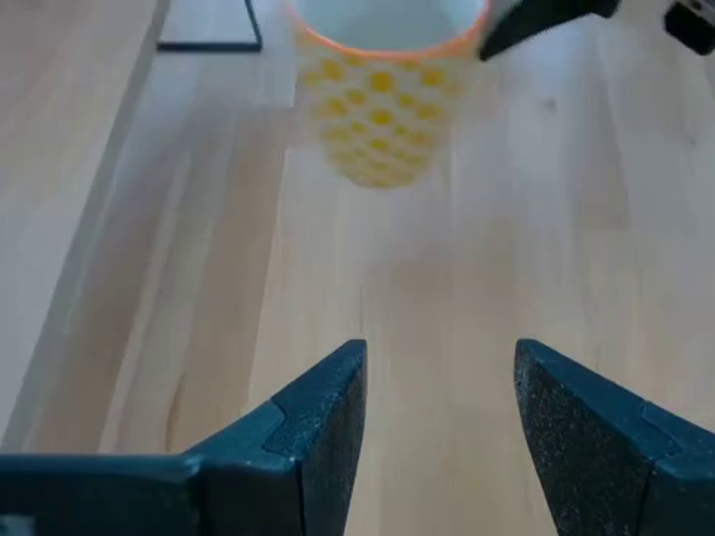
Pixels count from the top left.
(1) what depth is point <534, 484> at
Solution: Approx. 11.5 inches
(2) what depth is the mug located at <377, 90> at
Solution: Approx. 8.3 inches
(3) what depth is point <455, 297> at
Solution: Approx. 13.8 inches
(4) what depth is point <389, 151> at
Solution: Approx. 9.9 inches
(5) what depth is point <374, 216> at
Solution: Approx. 15.2 inches
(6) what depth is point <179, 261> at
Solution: Approx. 15.2 inches
